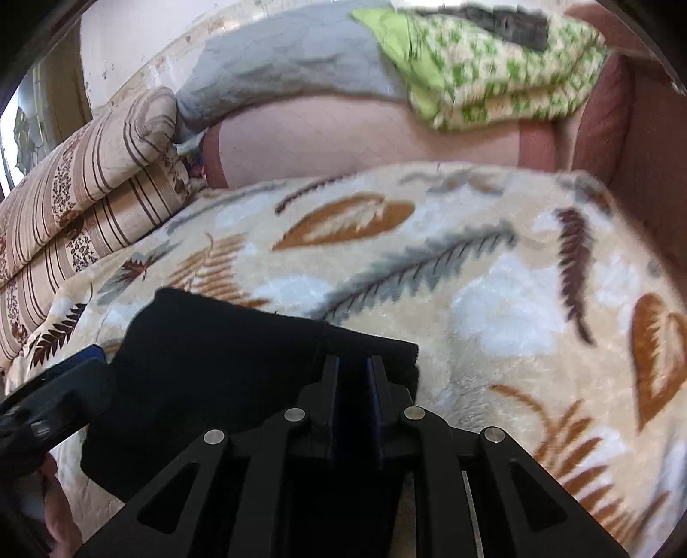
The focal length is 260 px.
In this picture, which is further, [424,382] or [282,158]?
[282,158]

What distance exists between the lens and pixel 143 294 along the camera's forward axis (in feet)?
0.82

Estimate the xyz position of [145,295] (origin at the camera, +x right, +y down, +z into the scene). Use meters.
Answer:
(-0.244, -0.001, 0.247)

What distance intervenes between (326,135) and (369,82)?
0.14 meters

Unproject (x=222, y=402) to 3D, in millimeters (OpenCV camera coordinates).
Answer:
(-65, 55, 117)

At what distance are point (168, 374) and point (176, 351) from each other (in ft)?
0.05

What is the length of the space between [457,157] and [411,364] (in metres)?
0.42

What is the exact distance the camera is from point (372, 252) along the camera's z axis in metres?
0.25

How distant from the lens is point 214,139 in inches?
19.20

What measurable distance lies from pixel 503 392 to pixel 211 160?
691mm

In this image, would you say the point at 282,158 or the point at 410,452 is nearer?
the point at 410,452

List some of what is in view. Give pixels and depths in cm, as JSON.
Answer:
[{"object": "cream blanket", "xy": [493, 300], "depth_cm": 15.3}]

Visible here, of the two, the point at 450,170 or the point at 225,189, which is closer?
the point at 450,170

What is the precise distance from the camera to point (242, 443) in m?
0.07

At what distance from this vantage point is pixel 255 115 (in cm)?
44.1

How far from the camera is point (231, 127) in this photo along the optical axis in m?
0.46

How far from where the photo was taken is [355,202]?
1.080 feet

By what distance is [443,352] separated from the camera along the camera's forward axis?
15.6 centimetres
